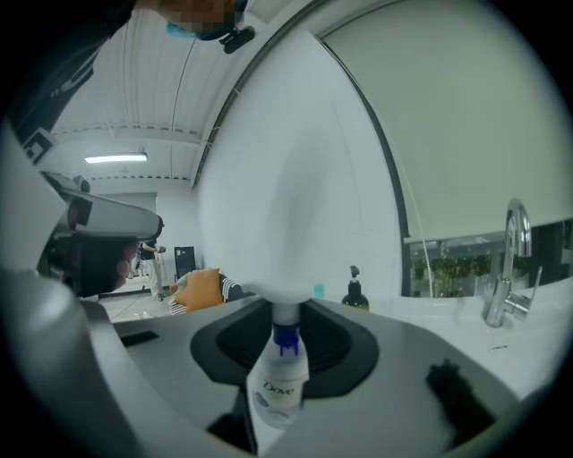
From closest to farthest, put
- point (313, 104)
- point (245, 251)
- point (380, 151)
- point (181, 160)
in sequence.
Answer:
1. point (380, 151)
2. point (313, 104)
3. point (245, 251)
4. point (181, 160)

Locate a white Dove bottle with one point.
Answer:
[277,386]

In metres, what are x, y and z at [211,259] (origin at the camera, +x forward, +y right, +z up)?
(1.881, -1.196, -0.478)

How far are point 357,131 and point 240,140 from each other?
3.263 feet

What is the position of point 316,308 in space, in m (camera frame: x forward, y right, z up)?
(0.085, 0.019, -0.055)

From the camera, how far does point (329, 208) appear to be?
441mm

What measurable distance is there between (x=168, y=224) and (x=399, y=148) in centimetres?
398.5

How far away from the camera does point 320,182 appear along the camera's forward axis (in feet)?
1.509

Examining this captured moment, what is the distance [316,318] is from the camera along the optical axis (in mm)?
80

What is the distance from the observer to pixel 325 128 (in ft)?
1.395

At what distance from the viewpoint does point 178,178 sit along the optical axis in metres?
2.829

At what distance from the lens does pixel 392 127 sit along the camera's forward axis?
378 mm

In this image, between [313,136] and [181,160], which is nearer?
[313,136]

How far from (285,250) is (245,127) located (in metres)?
1.025

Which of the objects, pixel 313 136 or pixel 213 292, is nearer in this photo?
pixel 313 136

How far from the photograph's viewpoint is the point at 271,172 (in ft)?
2.203

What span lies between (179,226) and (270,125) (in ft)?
10.949

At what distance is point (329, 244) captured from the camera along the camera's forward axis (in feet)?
1.468
